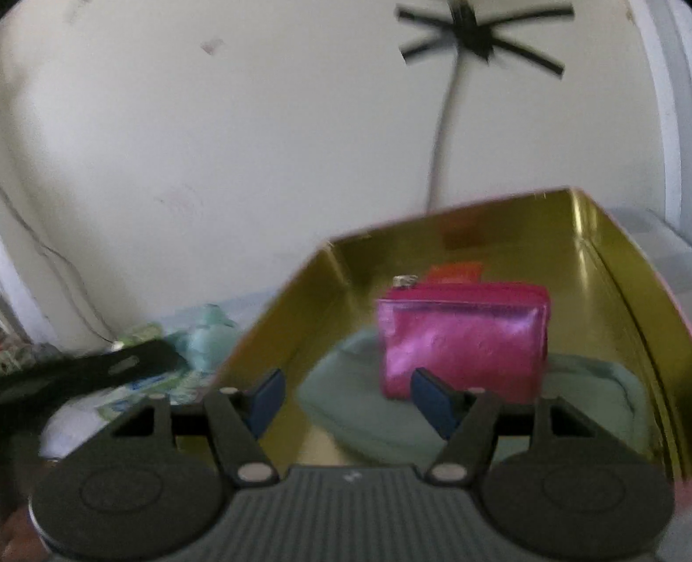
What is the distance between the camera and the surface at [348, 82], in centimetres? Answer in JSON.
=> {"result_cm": 34.7}
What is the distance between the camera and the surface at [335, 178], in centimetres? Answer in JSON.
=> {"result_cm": 41.9}
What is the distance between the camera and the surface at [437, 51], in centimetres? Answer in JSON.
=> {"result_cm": 29.7}
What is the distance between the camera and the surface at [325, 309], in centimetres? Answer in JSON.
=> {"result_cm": 35.6}
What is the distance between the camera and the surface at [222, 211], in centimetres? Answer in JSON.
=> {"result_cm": 49.4}
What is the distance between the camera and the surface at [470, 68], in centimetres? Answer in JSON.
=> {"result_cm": 29.7}
